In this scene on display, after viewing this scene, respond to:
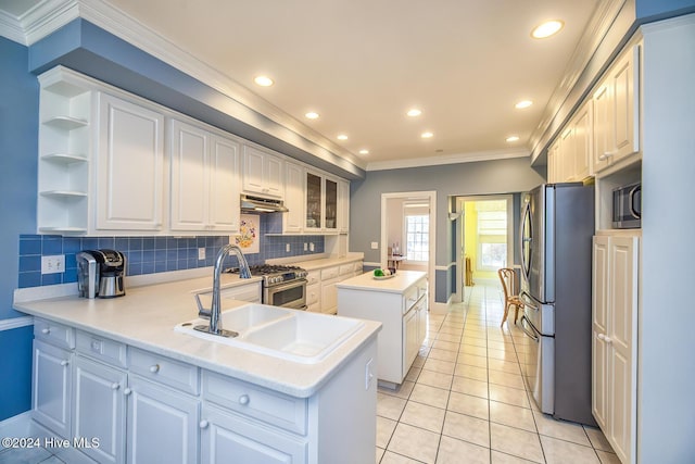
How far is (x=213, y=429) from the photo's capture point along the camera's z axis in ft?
3.82

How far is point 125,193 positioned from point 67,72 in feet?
2.62

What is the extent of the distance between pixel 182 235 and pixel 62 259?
30.9 inches

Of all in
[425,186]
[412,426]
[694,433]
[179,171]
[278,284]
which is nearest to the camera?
[694,433]

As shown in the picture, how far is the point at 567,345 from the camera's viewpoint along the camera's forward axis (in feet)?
7.13

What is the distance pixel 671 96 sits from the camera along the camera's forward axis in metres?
1.40

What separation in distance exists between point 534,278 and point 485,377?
113cm

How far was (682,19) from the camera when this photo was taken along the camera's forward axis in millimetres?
1380

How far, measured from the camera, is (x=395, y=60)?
88.7 inches

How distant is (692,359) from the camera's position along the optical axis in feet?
4.50

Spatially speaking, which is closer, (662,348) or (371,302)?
(662,348)

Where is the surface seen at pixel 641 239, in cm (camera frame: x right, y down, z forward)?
(144, 4, 145)

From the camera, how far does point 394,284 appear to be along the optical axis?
280 centimetres

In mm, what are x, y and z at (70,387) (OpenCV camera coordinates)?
(-1578, 883, 1681)

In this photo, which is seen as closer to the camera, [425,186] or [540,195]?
[540,195]

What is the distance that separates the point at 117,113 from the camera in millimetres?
2100

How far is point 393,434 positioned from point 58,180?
115 inches

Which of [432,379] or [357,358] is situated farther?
[432,379]

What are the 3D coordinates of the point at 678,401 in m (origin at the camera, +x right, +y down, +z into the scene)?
(1.55, 0.79, 1.38)

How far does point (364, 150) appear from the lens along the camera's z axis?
4.75 metres

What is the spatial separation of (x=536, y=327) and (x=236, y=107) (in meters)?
3.18

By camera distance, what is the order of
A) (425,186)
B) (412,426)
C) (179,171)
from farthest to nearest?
1. (425,186)
2. (179,171)
3. (412,426)

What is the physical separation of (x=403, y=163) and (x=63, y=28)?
454cm
